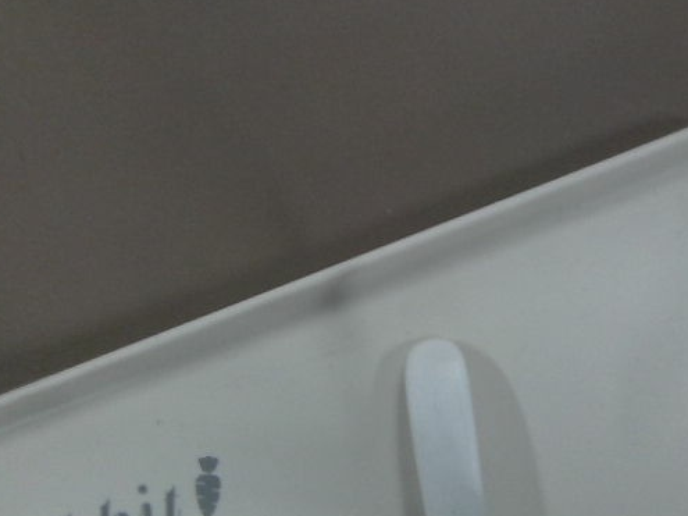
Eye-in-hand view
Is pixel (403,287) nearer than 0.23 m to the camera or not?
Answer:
yep
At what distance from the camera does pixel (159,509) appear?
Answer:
0.185 m
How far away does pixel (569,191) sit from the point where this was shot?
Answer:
0.173 m
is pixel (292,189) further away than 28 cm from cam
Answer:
nope
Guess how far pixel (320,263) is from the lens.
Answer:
0.185 m
